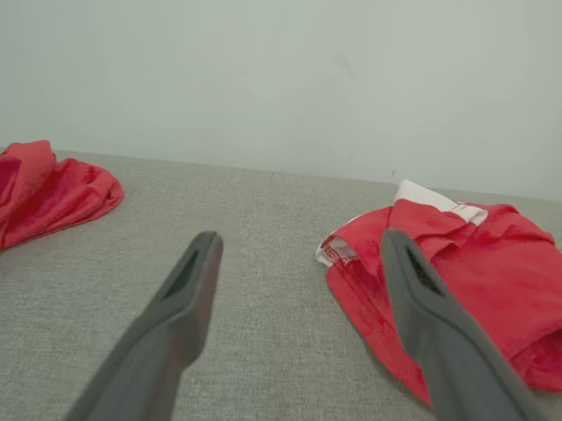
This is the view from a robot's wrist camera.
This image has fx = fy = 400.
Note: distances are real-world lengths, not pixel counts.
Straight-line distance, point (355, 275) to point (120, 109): 538 mm.
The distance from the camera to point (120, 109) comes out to 642 mm.
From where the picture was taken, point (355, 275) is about 244 mm away.
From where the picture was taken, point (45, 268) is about 256 mm away.
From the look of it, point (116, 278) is 255 mm from the camera.
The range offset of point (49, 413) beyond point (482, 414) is 123 mm.
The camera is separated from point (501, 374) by 63 mm.
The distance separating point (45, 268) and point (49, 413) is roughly 101 mm.
